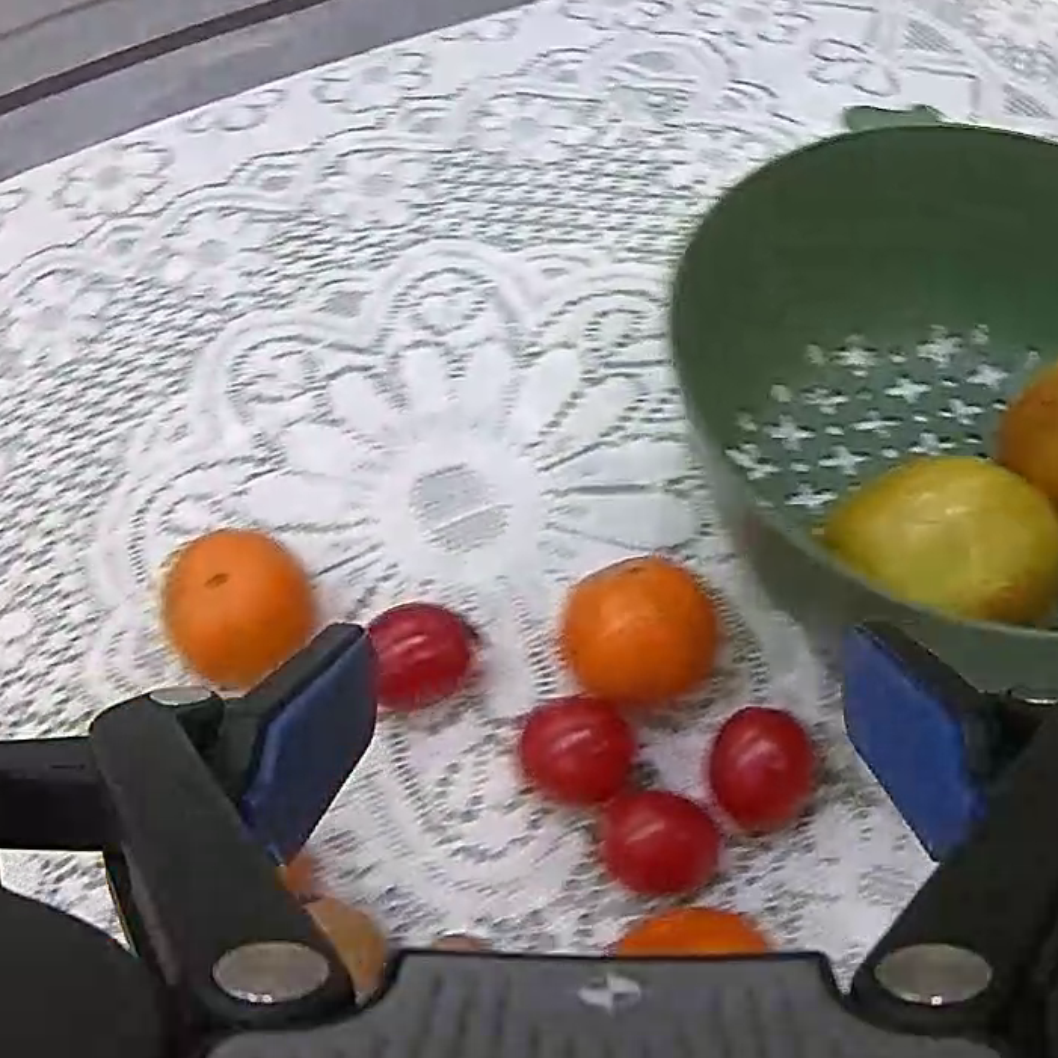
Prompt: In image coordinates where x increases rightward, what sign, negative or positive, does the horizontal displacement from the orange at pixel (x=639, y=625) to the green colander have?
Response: positive

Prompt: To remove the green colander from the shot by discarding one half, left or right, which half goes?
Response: right

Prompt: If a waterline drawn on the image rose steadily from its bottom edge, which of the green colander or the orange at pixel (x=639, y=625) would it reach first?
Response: the orange

